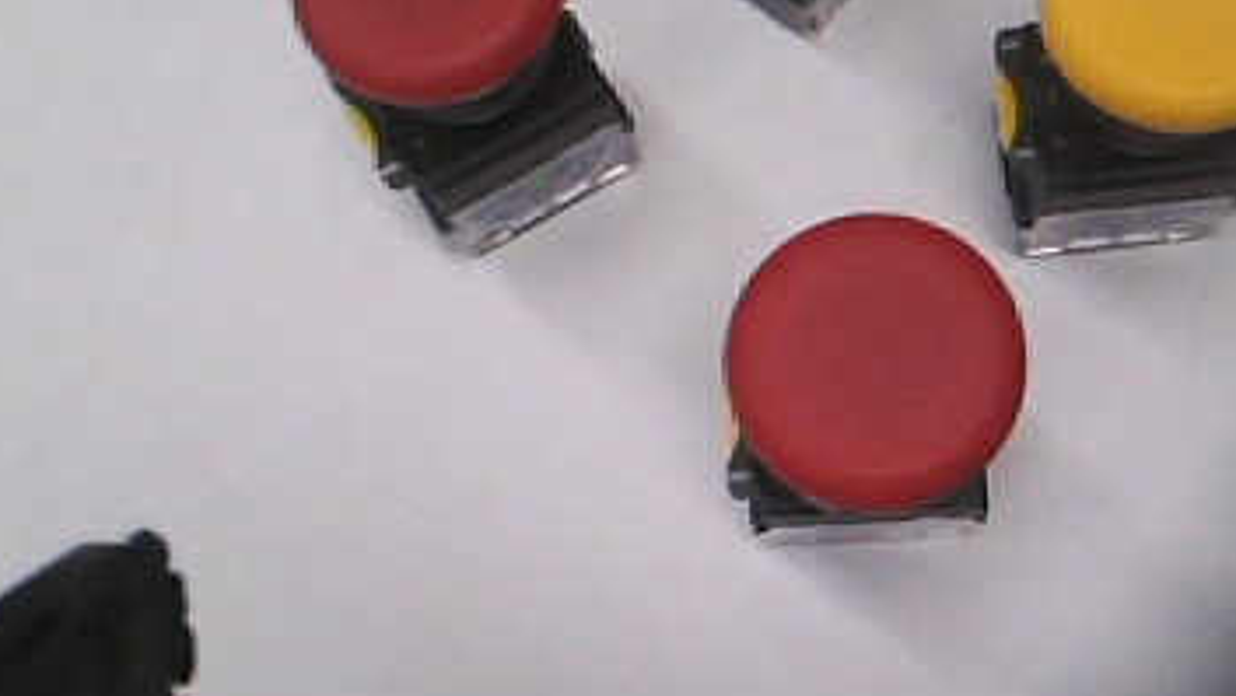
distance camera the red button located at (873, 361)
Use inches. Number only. 8.5
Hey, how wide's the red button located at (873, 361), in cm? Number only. 3.7
